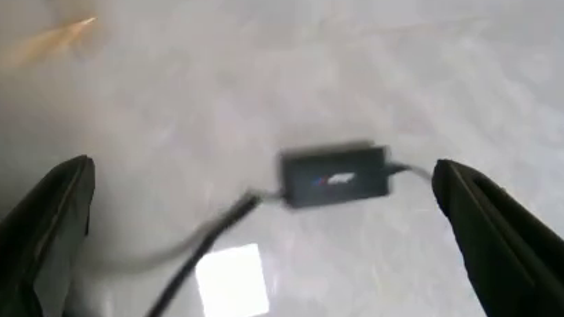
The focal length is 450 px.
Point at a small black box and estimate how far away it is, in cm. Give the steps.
Pixel: (333, 175)
Edges: (281, 182), (385, 169)
Span in the image = sqrt((385 - 281)**2 + (182 - 169)**2) = 105 px
True span ~ 21.1 cm
Depth = focal length * true span / span in the image = 450 * 21.1 / 105 = 90.4 cm
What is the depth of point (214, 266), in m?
0.84
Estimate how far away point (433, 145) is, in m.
0.92
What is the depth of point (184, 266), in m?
0.83
